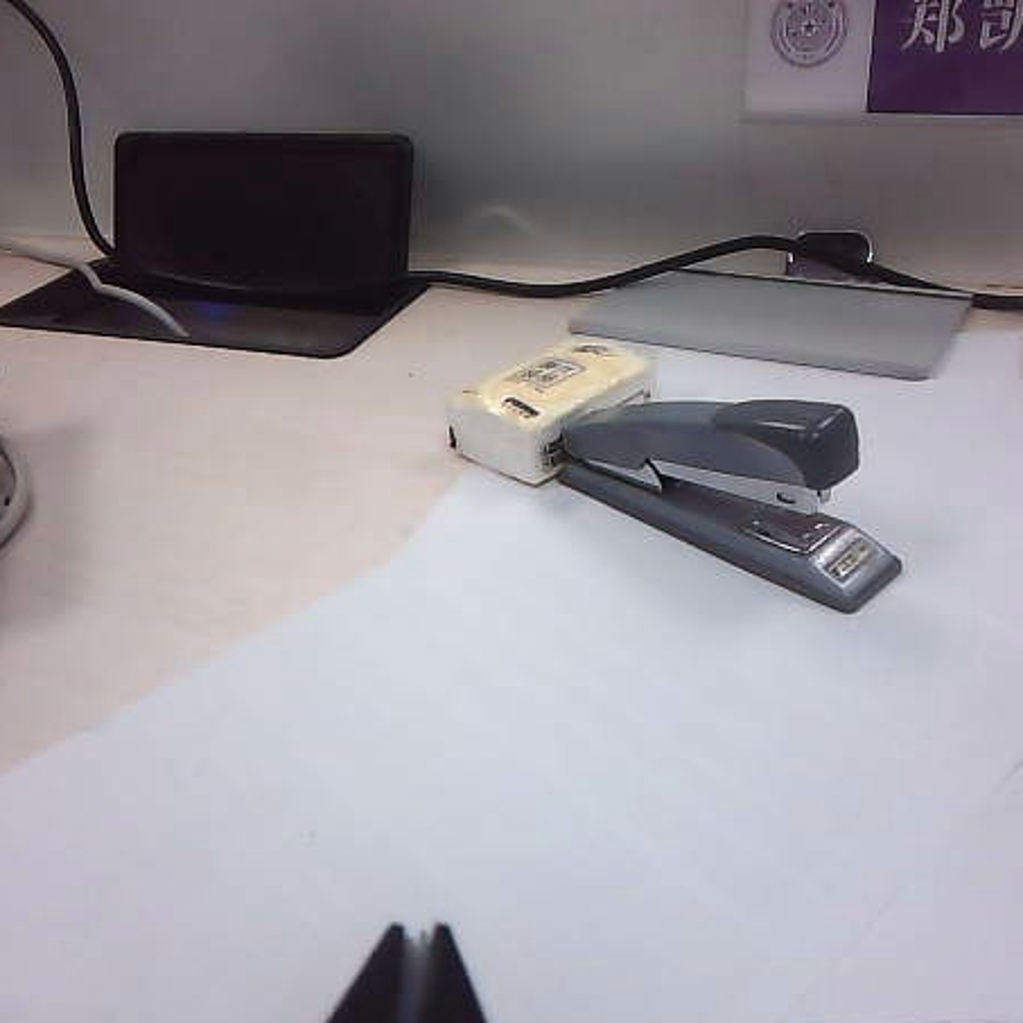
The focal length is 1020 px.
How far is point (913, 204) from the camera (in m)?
0.535
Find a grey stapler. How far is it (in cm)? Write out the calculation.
Pixel: (732, 479)
Edge pixels: (710, 551), (776, 400)
Size in the image = √((776 − 710)² + (551 − 400)²) = 165 px
Actual size ≈ 5.8 cm
Distance from the camera = focal length × actual size / size in the image = 1020 × 5.8 / 165 = 35.9 cm
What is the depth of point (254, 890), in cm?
26.8
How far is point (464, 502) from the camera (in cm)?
41.6
